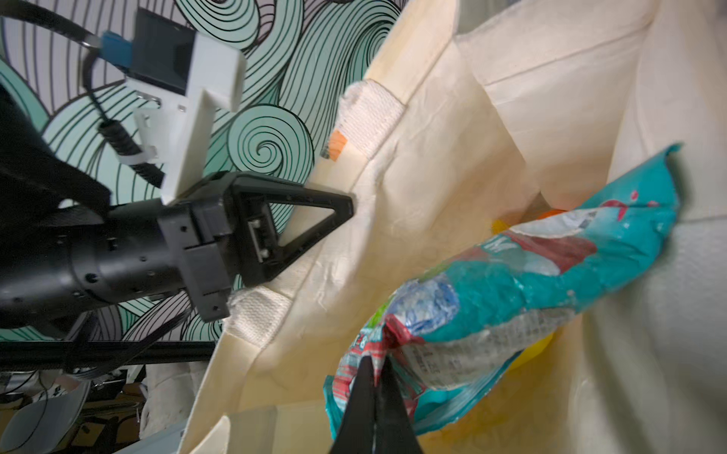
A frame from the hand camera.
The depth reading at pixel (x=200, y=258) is 5 inches.
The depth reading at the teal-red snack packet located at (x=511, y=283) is 3 inches.
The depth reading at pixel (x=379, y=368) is 3 inches.
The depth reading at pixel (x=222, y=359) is 7 inches.
